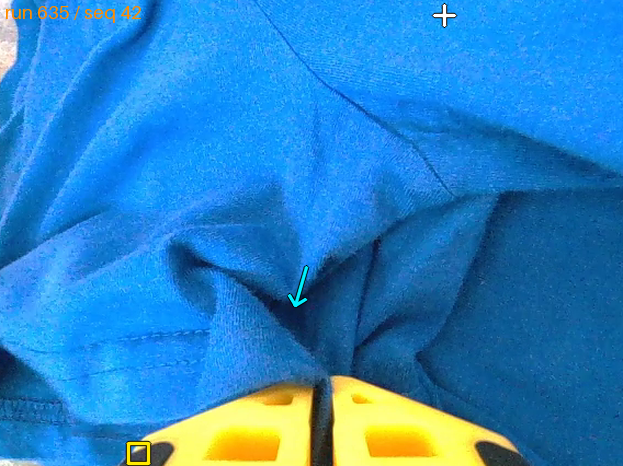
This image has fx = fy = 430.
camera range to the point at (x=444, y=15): 10 cm
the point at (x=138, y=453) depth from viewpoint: 6 cm
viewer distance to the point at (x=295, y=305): 11 cm
